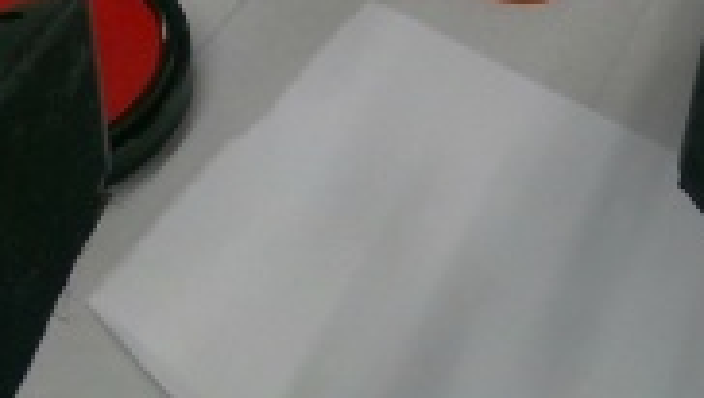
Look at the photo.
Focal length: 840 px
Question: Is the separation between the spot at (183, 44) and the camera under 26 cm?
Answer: yes

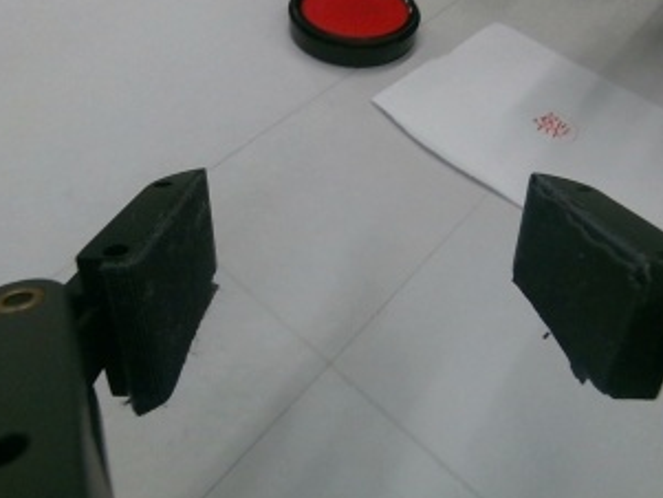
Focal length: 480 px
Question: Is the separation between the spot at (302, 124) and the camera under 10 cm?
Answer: no

